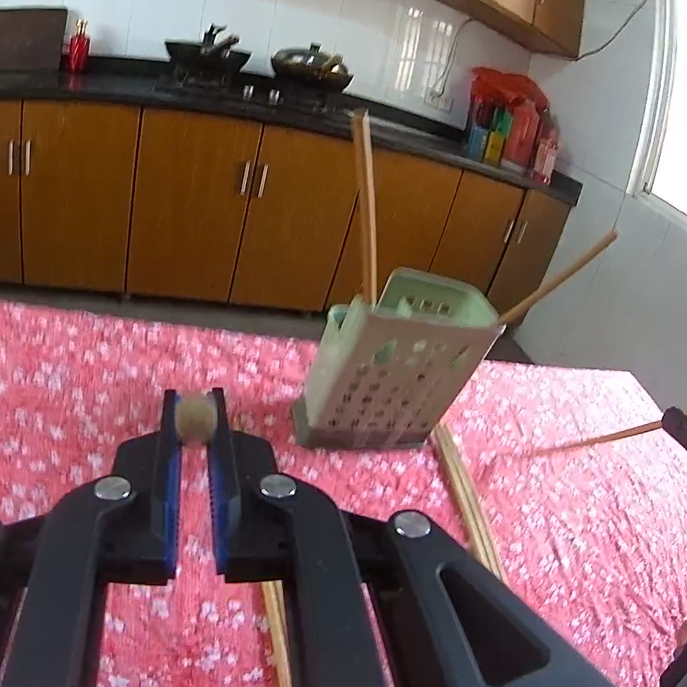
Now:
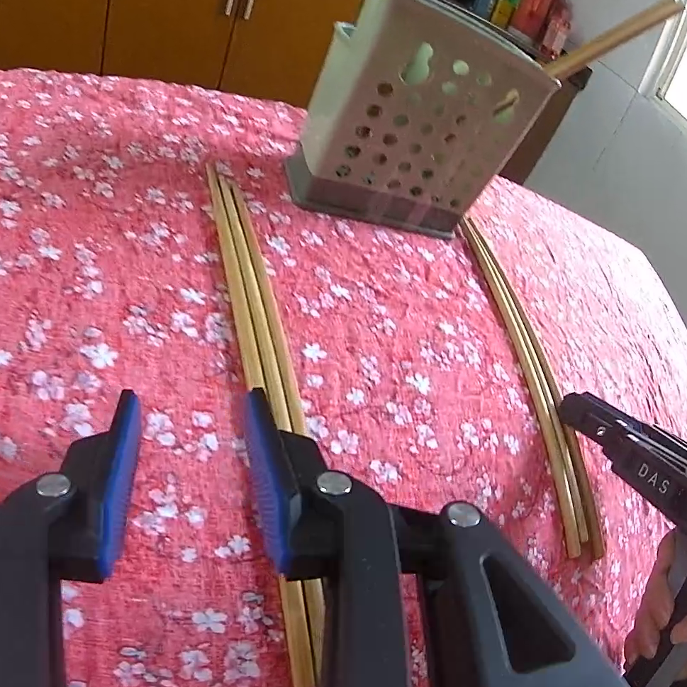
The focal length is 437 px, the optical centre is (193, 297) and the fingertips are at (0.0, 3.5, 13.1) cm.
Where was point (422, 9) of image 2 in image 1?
[386, 318]
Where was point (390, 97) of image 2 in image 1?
[366, 375]
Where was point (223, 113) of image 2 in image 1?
[245, 362]
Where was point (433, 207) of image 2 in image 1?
[406, 432]
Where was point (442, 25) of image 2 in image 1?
[403, 325]
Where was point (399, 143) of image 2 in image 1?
[374, 400]
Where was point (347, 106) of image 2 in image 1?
[336, 384]
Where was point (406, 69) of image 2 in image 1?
[377, 356]
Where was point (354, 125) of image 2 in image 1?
[341, 395]
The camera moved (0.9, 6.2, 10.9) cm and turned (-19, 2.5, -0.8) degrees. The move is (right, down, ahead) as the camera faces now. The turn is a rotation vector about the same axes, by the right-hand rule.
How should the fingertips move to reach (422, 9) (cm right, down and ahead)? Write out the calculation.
In image 1: (386, 318)
Lens distortion: too large to triangulate
Estimated depth ~ 14.9 cm
Right of the camera ~ 10.6 cm
Down from the camera ~ -13.3 cm
From the fingertips = (right, down, depth) - fingertips = (10.6, -13.3, 14.9) - (0.0, 3.5, 13.1) = (10.6, -16.8, 1.8) cm
Between the fingers? no
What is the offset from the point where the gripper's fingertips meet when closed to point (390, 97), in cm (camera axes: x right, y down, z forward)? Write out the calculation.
In image 1: (366, 375)
Lens distortion: too large to triangulate
Estimated depth ~ 19.3 cm
Right of the camera ~ 10.2 cm
Down from the camera ~ -10.4 cm
From the fingertips = (right, down, depth) - fingertips = (10.2, -10.4, 19.3) - (0.0, 3.5, 13.1) = (10.2, -13.9, 6.2) cm
Between the fingers? no
